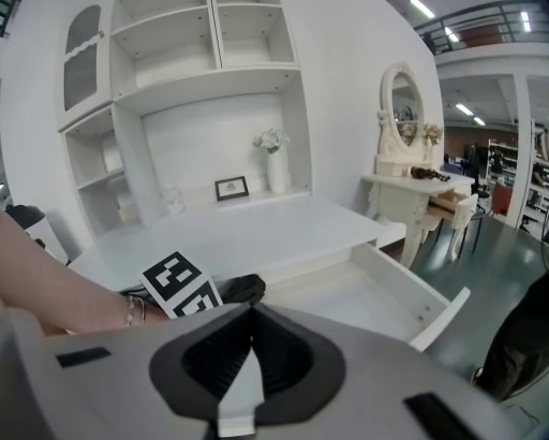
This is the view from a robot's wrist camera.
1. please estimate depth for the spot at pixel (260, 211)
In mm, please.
563
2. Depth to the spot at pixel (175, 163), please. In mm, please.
671
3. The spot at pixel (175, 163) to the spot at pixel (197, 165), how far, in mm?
113
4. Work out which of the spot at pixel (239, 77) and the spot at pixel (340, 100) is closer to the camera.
spot at pixel (239, 77)
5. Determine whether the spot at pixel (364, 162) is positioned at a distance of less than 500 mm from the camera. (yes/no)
no
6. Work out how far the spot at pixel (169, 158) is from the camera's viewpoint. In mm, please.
654
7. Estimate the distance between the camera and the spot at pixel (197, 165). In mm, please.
713
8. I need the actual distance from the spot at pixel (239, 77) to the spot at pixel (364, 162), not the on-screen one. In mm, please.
911
